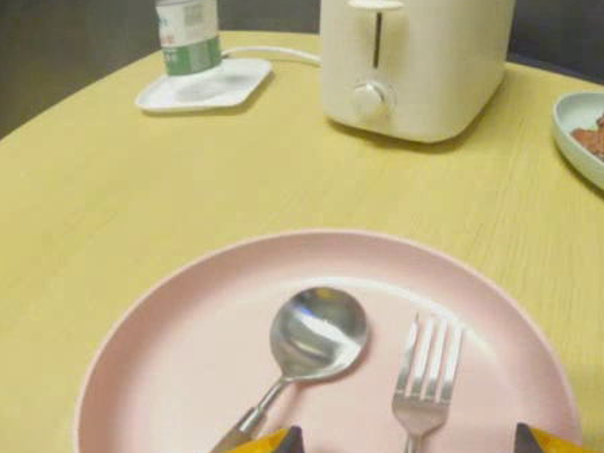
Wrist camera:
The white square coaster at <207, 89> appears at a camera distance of 46 centimetres.
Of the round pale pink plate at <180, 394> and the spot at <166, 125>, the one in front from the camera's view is the round pale pink plate at <180, 394>.
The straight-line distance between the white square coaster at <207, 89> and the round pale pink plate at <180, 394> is 38 centimetres.
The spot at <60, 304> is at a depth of 26 centimetres.
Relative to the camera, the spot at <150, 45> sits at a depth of 85 centimetres.
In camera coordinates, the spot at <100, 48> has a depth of 80 centimetres.
